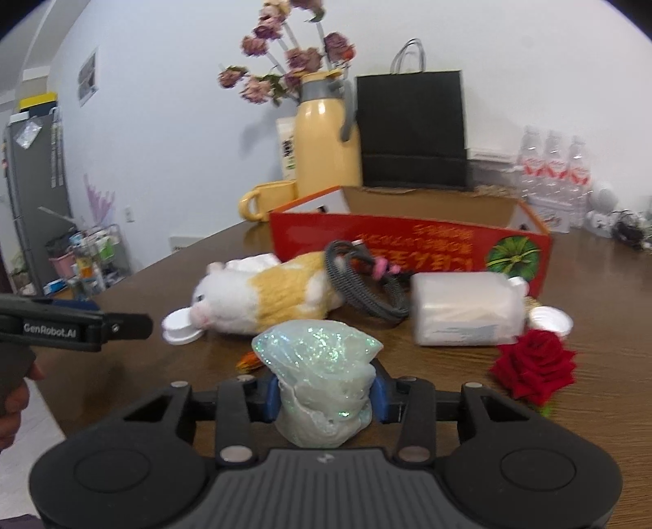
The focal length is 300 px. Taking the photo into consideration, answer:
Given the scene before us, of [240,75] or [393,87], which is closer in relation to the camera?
[393,87]

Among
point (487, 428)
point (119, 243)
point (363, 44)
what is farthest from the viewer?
point (119, 243)

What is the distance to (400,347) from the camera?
0.22 meters

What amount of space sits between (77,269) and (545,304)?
2280 millimetres

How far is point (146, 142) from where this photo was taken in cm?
110.3

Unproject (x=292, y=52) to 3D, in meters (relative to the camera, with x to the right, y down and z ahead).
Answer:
(-0.071, -0.515, 0.491)

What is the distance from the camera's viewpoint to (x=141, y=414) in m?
0.07

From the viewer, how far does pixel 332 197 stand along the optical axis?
50.9cm

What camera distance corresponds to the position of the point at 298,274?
8.52 inches

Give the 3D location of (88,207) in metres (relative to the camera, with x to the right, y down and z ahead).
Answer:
(-1.730, -0.633, 1.635)

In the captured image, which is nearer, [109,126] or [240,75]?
[240,75]

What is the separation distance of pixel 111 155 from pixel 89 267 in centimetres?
69.8

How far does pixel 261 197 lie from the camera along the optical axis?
1.977 ft

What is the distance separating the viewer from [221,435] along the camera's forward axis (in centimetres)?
6.2

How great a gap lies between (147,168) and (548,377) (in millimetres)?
1559

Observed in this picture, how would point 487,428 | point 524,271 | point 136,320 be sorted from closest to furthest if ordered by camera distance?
point 487,428 → point 136,320 → point 524,271

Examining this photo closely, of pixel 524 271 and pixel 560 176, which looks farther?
pixel 560 176

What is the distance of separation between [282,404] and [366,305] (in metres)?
0.13

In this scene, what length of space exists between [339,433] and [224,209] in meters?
1.09

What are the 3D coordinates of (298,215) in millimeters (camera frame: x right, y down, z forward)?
(-32, -92, 343)

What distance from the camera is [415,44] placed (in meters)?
0.54

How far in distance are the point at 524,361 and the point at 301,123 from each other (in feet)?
1.85

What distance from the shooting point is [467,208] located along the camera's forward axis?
1.492 ft
